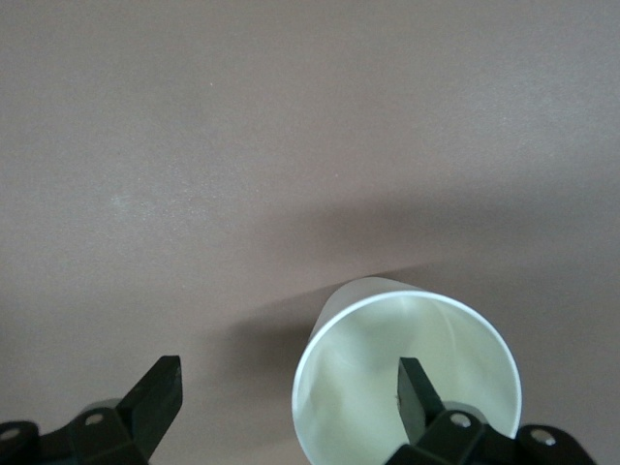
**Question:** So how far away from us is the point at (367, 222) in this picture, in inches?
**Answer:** 8.0 in.

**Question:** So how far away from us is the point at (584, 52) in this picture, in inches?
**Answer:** 7.8 in.

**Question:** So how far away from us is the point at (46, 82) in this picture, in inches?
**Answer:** 7.8 in.

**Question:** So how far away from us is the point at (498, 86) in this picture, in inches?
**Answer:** 7.8 in.

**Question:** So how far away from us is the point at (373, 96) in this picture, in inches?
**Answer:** 7.8 in.

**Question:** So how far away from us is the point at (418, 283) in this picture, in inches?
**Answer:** 8.1 in.

